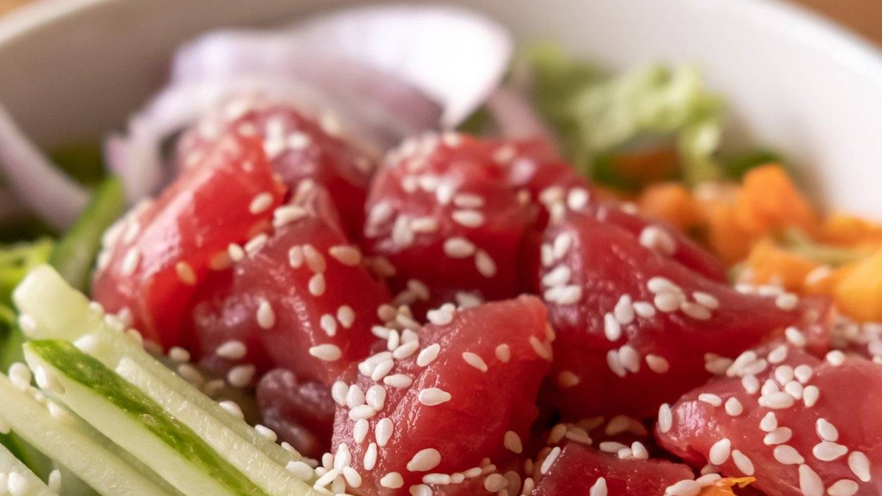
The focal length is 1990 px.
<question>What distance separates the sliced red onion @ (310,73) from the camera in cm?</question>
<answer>28.5</answer>
